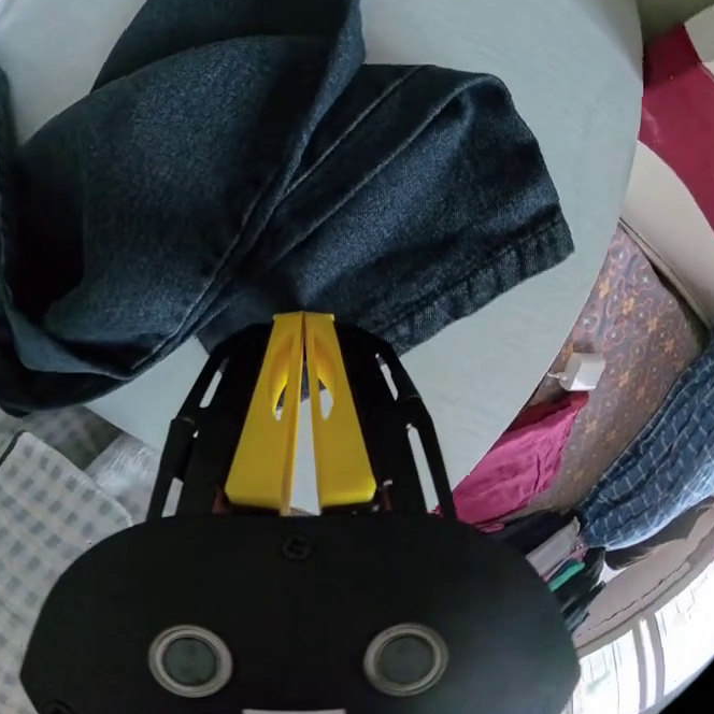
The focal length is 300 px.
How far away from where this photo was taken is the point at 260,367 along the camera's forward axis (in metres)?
0.091

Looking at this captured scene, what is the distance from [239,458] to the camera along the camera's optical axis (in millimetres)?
67

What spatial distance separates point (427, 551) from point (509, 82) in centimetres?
27.2

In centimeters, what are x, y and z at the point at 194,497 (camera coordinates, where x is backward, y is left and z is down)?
(-5.8, 3.5, 3.3)

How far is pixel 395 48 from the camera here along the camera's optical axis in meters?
0.141

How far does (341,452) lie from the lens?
0.072m

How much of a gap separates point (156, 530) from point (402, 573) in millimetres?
46

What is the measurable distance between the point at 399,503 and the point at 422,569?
0.017 metres

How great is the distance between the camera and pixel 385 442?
0.250ft

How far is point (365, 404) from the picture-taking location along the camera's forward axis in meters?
0.084

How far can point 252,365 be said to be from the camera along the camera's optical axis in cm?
9.1

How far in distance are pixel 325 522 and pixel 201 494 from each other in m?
0.029

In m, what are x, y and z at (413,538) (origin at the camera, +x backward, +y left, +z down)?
(-0.052, -0.012, 0.034)

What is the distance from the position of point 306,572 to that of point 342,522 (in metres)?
0.012

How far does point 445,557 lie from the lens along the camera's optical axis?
5.1 cm

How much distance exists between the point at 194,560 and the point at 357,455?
4.2 cm

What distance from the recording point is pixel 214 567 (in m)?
0.043

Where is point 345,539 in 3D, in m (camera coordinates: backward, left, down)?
(-0.051, 0.001, 0.034)
